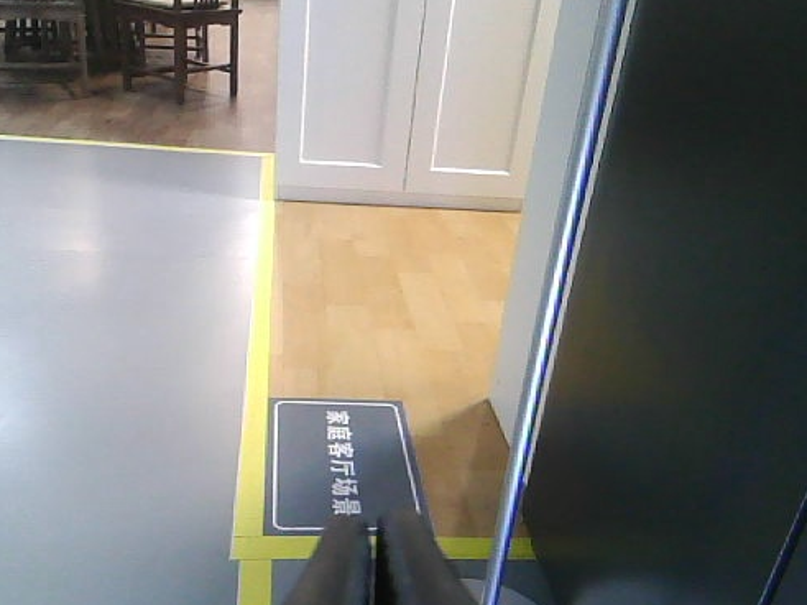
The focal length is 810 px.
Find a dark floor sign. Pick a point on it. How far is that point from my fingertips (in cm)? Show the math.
Where the fingertips would meet: pixel (374, 544), depth ≈ 12.0 cm
Dark floor sign: pixel (345, 464), depth ≈ 165.2 cm
Forward = object depth - fingertip depth = 165.2 - 12.0 = 153.2 cm
Right of the fingertips ≈ -5.5 cm
Down from the fingertips ≈ 22.0 cm
Total distance = √(forward² + right² + down²) = √(153.2² + (-5.5)² + 22.0²) = 154.9 cm
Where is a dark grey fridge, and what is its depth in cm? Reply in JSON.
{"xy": [717, 344], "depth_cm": 85.9}
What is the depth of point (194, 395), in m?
1.84
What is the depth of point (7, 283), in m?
2.28
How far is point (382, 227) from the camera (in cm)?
285.7
